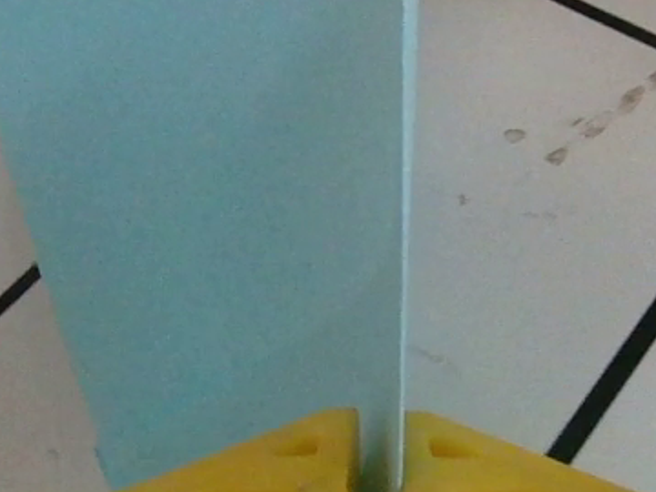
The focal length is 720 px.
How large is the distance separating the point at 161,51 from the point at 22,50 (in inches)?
1.50

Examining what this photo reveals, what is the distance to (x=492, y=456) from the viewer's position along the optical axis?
0.079 m

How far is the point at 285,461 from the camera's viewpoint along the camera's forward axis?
78mm

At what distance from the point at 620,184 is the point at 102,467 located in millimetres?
107

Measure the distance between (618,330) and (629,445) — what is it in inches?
0.75

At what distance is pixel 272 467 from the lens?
77 millimetres

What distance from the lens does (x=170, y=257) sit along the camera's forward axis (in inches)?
5.70

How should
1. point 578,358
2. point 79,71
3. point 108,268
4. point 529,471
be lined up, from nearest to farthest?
point 529,471
point 578,358
point 108,268
point 79,71

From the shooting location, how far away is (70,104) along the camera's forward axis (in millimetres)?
167

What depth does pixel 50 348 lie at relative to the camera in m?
0.142

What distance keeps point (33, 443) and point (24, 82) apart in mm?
86

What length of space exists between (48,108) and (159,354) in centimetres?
6.9

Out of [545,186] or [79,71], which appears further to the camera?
[79,71]

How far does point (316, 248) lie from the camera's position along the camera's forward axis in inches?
5.50

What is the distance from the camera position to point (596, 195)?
0.443ft

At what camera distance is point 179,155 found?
154mm

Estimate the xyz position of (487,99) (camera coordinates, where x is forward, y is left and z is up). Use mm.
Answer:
(149, -34, 31)

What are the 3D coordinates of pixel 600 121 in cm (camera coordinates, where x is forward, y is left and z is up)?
(14.2, -5.5, 2.5)

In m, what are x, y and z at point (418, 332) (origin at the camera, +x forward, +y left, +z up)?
(0.130, -0.016, -0.015)

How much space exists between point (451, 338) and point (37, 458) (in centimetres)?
7.6

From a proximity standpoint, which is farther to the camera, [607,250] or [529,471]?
[607,250]

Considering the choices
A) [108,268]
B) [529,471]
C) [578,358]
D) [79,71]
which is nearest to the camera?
[529,471]
